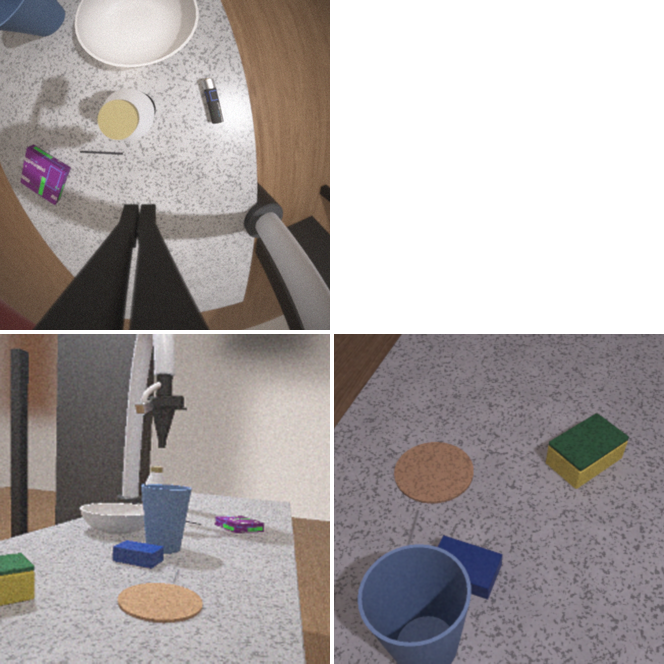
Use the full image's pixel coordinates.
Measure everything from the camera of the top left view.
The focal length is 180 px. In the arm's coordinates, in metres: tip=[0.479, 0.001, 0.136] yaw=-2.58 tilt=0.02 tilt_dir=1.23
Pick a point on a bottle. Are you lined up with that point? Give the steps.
Bottle: pixel (126, 116)
Going straight down, the gripper lands at: (152, 139)
Error right in the image ≈ -0.012 m
Error up in the image ≈ 0.048 m
Image right, in the arm's axes = (cos(yaw), sin(yaw)) = (cos(-2.58), sin(-2.58)) = (-0.846, -0.533)
Image up, in the arm's axes = (-sin(yaw), cos(yaw)) = (0.533, -0.846)
Move = error right × image right + error up × image up = -0.012 × (-0.846, -0.533) + 0.048 × (0.533, -0.846) = (0.036, -0.034) m
New position = tip + move = (0.479, 0.001) + (0.036, -0.034) = (0.515, -0.033) m
Distance to move = √(0.036² + (-0.034)²) = 0.050 m
Lined up (within 0.02 m)? 0.050 ≥ 0.02, so no
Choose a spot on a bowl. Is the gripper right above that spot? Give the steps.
Bowl: pixel (135, 30)
Going straight down, the gripper lands at: (152, 139)
Error right in the image ≈ -0.022 m
Error up in the image ≈ 0.168 m
Image right, in the arm's axes = (cos(yaw), sin(yaw)) = (cos(-2.58), sin(-2.58)) = (-0.846, -0.533)
Image up, in the arm's axes = (-sin(yaw), cos(yaw)) = (0.533, -0.846)
Move = error right × image right + error up × image up = -0.022 × (-0.846, -0.533) + 0.168 × (0.533, -0.846) = (0.108, -0.130) m
New position = tip + move = (0.479, 0.001) + (0.108, -0.130) = (0.587, -0.129) m
Distance to move = √(0.108² + (-0.130)²) = 0.169 m
Lined up (within 0.02 m)? 0.169 ≥ 0.02, so no
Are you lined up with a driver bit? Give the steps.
Driver bit: pixel (101, 153)
Going straight down, the gripper lands at: (152, 139)
Error right in the image ≈ -0.081 m
Error up in the image ≈ -0.019 m
Image right, in the arm's axes = (cos(yaw), sin(yaw)) = (cos(-2.58), sin(-2.58)) = (-0.846, -0.533)
Image up, in the arm's axes = (-sin(yaw), cos(yaw)) = (0.533, -0.846)
Move = error right × image right + error up × image up = -0.081 × (-0.846, -0.533) + (-0.019) × (0.533, -0.846) = (0.058, 0.059) m
New position = tip + move = (0.479, 0.001) + (0.058, 0.059) = (0.537, 0.060) m
Distance to move = √(0.058² + 0.059²) = 0.083 m
Lined up (within 0.02 m)? 0.083 ≥ 0.02, so no
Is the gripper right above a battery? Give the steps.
Battery: pixel (212, 100)
Going straight down, the gripper lands at: (152, 139)
Error right in the image ≈ 0.086 m
Error up in the image ≈ 0.060 m
Image right, in the arm's axes = (cos(yaw), sin(yaw)) = (cos(-2.58), sin(-2.58)) = (-0.846, -0.533)
Image up, in the arm's axes = (-sin(yaw), cos(yaw)) = (0.533, -0.846)
Move = error right × image right + error up × image up = 0.086 × (-0.846, -0.533) + 0.060 × (0.533, -0.846) = (-0.041, -0.097) m
New position = tip + move = (0.479, 0.001) + (-0.041, -0.097) = (0.438, -0.096) m
Distance to move = √((-0.041)² + (-0.097)²) = 0.105 m
Lined up (within 0.02 m)? 0.105 ≥ 0.02, so no
